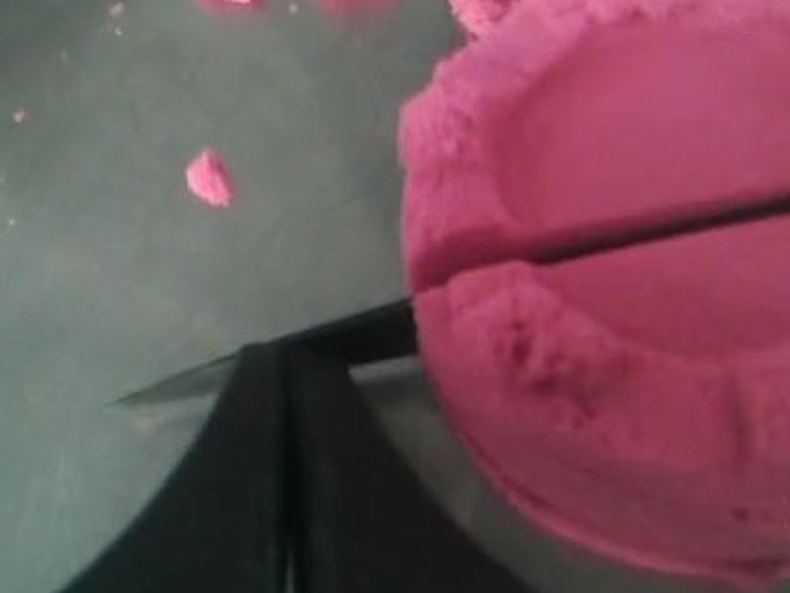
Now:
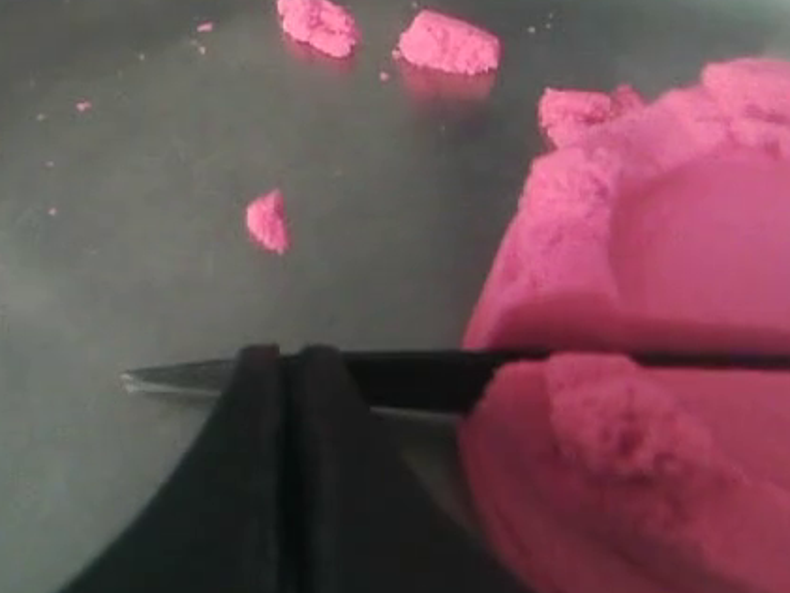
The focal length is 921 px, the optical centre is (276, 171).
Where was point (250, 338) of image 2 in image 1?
[216, 293]
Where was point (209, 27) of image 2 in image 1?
[119, 8]
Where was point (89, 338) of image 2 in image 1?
[70, 332]
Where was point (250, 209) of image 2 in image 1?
[189, 171]
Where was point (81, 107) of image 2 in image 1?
[18, 118]
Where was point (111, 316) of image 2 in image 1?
[86, 306]
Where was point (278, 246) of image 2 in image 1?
[223, 200]
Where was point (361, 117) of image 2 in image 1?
[279, 54]
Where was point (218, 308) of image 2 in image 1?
[182, 273]
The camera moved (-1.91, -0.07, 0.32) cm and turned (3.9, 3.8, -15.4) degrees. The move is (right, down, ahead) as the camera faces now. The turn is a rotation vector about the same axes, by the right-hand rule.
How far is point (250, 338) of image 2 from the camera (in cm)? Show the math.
Same point in image 1: (216, 293)
Lens distortion: small
Without the rotation = (216, 293) rotated by (-3.9, -3.8, 15.4) degrees = (115, 329)
Disparity in x = 115 − 250 = -135 px
Pixels from centre = 115 − 276 = -161 px
Depth = (focal length × move right − pixels from centre × move ahead) ÷ disparity = (921 × (-1.91) − (-161) × 0.32) ÷ (-135) = (-1759.11 − (-51.52)) ÷ (-135) = -1707.59 ÷ (-135) = 12.6 cm
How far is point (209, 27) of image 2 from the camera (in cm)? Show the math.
Same point in image 1: (119, 8)
Lens distortion: small
Without the rotation = (119, 8) rotated by (-3.9, -3.8, 15.4) degrees = (99, 26)
Disparity in x = 99 − 209 = -110 px
Pixels from centre = 99 − 276 = -177 px
Depth = (focal length × move right − pixels from centre × move ahead) ÷ disparity = (921 × (-1.91) − (-177) × 0.32) ÷ (-110) = (-1759.11 − (-56.64)) ÷ (-110) = -1702.47 ÷ (-110) = 15.5 cm
